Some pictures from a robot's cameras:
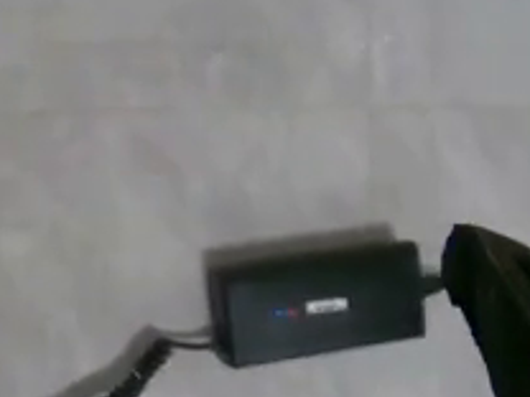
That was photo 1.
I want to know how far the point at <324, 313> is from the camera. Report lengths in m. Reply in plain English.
The point at <324, 313> sits about 0.842 metres away.
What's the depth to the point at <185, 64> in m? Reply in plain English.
Maybe 0.847 metres.
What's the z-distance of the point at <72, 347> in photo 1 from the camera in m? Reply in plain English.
The depth is 0.807 metres.
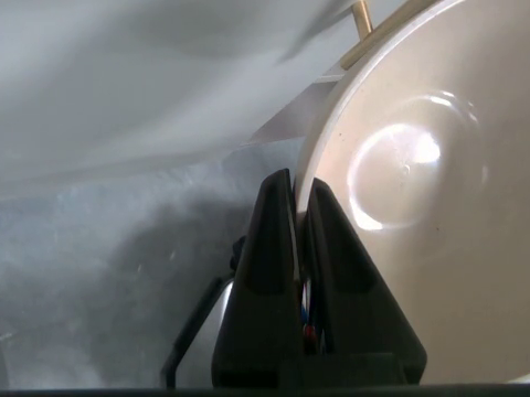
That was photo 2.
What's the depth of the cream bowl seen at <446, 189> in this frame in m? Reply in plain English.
0.181 metres from the camera.
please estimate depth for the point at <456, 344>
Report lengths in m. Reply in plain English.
That's 0.161 metres.
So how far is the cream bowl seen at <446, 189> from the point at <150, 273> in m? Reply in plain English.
Somewhere around 0.627 metres.
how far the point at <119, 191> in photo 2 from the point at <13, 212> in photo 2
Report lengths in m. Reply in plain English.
About 0.175 metres apart.
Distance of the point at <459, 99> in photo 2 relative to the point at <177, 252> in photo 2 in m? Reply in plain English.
~0.636 metres
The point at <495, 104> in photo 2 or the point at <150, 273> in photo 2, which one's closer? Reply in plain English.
The closer one is the point at <495, 104> in photo 2.
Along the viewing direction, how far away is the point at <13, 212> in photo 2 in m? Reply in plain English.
It's about 0.619 metres away.
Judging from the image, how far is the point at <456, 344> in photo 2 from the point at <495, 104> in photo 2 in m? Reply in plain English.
Around 0.112 metres.
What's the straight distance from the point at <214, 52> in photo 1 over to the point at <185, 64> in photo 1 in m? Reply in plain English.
About 0.034 metres, straight-line.
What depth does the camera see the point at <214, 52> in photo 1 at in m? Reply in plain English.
Looks like 0.859 metres.
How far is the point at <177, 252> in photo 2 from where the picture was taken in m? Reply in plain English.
That's 0.723 metres.
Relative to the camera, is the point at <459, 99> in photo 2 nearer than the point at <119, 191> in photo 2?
Yes.
